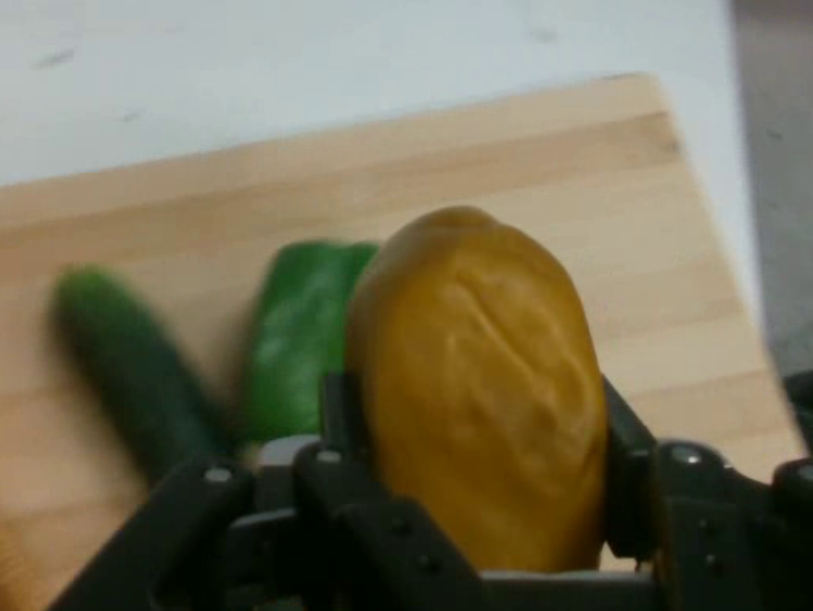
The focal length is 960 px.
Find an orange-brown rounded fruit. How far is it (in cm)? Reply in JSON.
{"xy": [480, 385], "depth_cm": 15.0}
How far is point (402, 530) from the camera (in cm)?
10.9
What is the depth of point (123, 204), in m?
0.408
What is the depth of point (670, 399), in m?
0.390
